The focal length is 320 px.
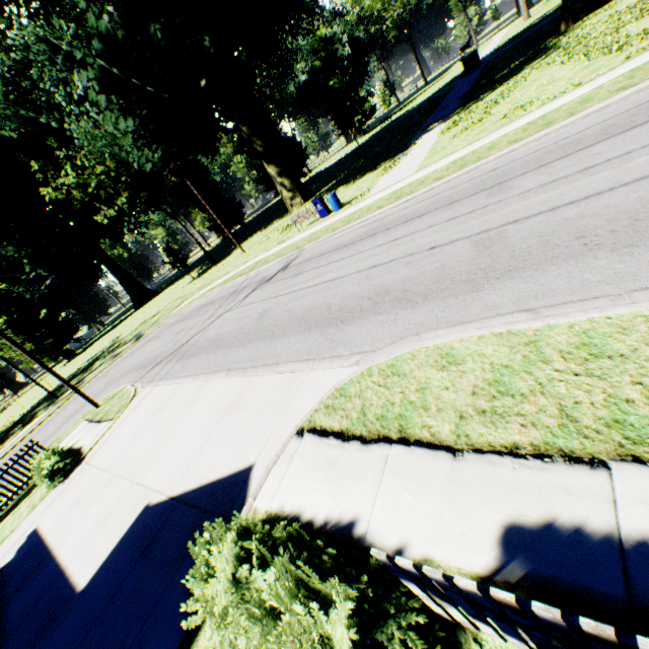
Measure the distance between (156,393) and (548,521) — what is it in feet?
41.4

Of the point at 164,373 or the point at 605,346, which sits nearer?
the point at 605,346

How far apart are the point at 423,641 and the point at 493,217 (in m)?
8.03

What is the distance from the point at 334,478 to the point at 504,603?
289 centimetres

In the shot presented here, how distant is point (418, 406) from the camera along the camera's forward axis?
181 inches

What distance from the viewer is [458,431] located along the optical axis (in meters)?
3.94

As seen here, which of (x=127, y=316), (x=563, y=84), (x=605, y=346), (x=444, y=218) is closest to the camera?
(x=605, y=346)

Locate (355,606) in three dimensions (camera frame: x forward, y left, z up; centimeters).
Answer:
(270, -26, -235)

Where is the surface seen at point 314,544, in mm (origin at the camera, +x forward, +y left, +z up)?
(3490, 104, -2361)

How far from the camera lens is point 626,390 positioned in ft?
10.6

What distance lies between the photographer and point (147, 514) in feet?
21.5

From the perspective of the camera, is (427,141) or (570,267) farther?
(427,141)

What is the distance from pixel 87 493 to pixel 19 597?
2395 millimetres

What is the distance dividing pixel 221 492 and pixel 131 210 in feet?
170

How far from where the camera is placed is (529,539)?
2.79 meters

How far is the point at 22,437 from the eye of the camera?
71.0 feet

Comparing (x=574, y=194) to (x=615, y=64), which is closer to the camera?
(x=574, y=194)

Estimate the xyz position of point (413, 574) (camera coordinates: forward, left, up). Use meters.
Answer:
(2.18, -0.60, -1.68)

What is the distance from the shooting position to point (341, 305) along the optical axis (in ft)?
29.2

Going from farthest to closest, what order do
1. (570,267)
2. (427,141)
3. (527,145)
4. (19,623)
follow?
(427,141), (527,145), (19,623), (570,267)

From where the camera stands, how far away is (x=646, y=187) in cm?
553

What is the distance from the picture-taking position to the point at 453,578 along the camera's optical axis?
1884mm

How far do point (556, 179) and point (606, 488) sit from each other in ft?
23.9
